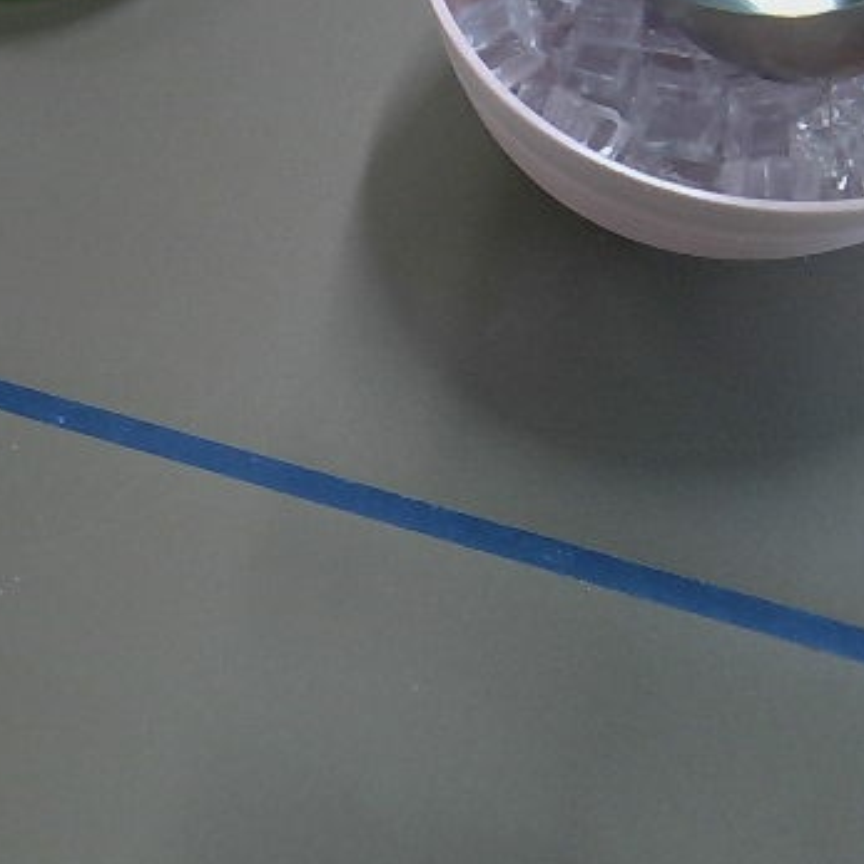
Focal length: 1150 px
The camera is 357mm above the table.
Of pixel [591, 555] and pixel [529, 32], pixel [591, 555] is lower.
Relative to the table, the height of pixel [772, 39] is 89mm.
